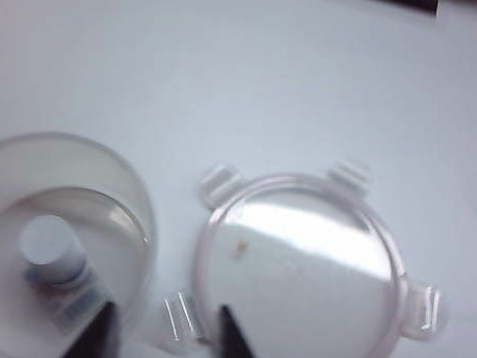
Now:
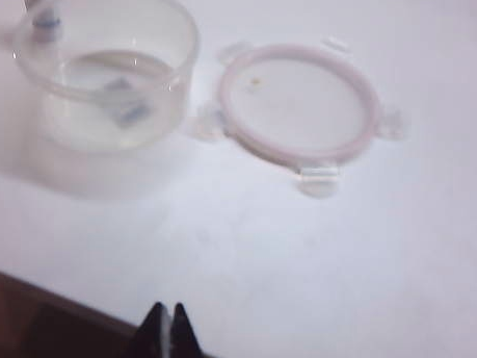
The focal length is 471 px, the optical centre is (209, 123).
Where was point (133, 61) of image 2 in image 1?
[82, 208]
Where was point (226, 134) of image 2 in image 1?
[199, 341]
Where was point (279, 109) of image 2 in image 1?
[272, 293]
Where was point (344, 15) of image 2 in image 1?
[367, 103]
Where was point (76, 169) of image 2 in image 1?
out of view
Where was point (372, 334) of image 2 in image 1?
out of view
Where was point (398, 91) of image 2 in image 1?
[435, 246]
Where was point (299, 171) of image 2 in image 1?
out of view
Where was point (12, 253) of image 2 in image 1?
out of view
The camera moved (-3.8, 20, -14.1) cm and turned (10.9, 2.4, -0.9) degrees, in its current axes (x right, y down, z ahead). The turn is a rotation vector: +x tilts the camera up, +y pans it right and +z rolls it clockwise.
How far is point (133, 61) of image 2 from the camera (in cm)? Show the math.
In image 1: (82, 208)
Lens distortion: small
With the camera's turn undone = (82, 208) rotated by (-10.9, -2.4, 0.9) degrees = (51, 304)
Parallax in y = 304 - 61 = 243 px
Pixels from centre = 304 - 123 = 181 px
Depth = (focal length × move down - pixels from centre × move ahead) / parallax = (471 × 20 - 181 × (-14.1)) / 243 = (9420 - (-2552.1)) / 243 = 11972.1 / 243 = 49.3 cm
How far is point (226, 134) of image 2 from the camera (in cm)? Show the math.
In image 1: (199, 341)
Lens distortion: small
With the camera's turn undone = (199, 341) rotated by (-10.9, -2.4, 0.9) degrees = (172, 462)
Parallax in y = 462 - 134 = 328 px
Pixels from centre = 462 - 123 = 339 px
Depth = (focal length × move down - pixels from centre × move ahead) / parallax = (471 × 20 - 339 × (-14.1)) / 328 = (9420 - (-4779.9)) / 328 = 14199.9 / 328 = 43.3 cm
